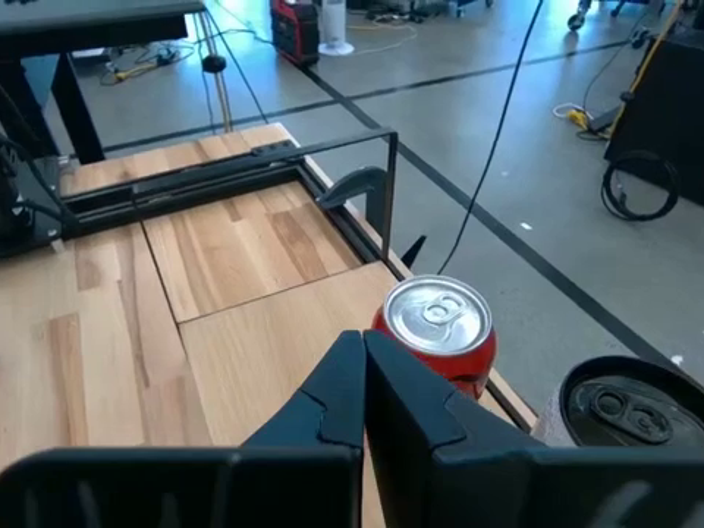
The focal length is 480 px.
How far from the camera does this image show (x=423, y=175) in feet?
7.57

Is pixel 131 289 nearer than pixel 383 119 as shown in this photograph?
Yes

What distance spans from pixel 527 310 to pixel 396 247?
53.4 cm

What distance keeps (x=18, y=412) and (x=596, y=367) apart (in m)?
0.43

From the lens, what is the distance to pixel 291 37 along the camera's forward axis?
341.8 centimetres

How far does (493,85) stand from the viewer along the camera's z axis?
10.286 feet

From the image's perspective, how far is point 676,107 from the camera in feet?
6.37

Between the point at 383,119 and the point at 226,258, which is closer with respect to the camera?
the point at 226,258

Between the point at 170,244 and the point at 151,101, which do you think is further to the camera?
the point at 151,101

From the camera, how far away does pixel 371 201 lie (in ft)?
1.98

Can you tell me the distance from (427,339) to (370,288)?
0.20 m

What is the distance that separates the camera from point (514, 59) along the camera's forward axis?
3.48 metres

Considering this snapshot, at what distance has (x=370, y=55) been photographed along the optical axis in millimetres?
3609

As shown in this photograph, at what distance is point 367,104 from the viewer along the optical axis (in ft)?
9.60

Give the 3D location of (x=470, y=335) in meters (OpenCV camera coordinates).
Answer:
(0.058, 0.035, 0.237)

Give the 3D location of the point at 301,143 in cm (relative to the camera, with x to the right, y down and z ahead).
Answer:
(-27.8, -65.6, 256.3)

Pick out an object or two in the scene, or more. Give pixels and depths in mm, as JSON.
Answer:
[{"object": "red can", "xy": [437, 332], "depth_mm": 237}]

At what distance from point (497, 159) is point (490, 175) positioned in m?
0.16
